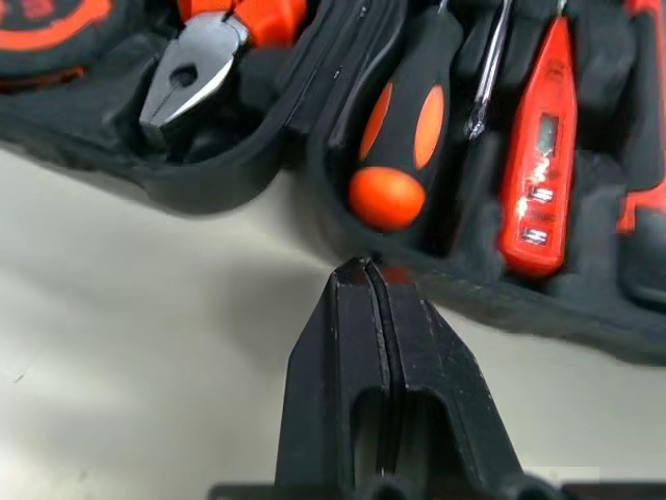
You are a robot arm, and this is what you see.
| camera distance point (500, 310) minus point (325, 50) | -2.2 centimetres |
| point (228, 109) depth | 12.3 centimetres |
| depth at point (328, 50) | 12.4 centimetres |
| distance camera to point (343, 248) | 11.1 centimetres |
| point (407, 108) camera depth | 11.7 centimetres |
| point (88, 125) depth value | 10.9 centimetres |
